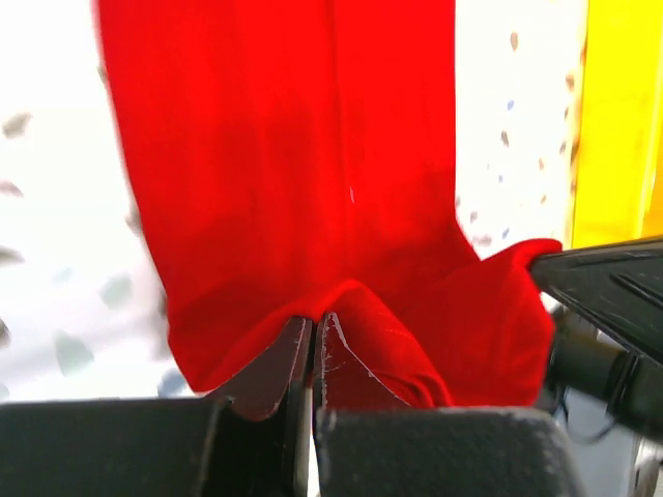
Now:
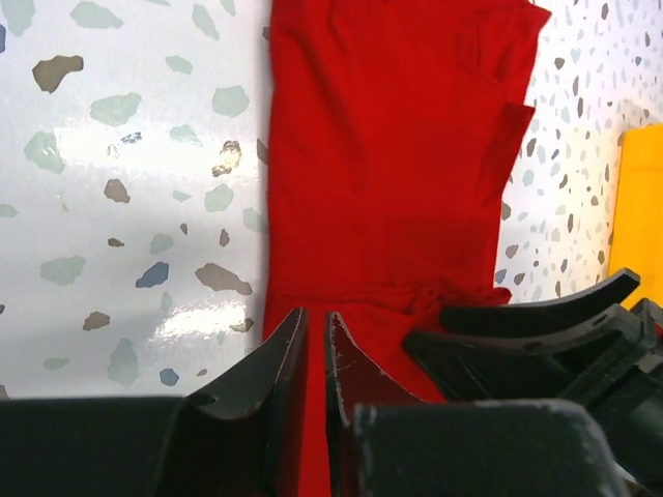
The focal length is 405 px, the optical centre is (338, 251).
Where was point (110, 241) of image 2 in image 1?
out of view
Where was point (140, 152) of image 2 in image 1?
out of view
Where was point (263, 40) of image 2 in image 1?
out of view
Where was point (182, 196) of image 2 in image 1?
out of view
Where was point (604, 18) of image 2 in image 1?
out of view
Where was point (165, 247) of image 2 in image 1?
out of view
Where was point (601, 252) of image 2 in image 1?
[569, 76]
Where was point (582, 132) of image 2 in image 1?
out of view
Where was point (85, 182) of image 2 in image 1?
out of view
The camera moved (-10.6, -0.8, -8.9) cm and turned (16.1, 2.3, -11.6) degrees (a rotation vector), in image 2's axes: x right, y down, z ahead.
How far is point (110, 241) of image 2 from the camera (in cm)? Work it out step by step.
Match in image 1: out of view, so can't triangulate
Depth: about 16.9 cm
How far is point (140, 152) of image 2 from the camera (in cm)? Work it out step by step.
Match in image 1: out of view, so can't triangulate
Depth: about 17.3 cm
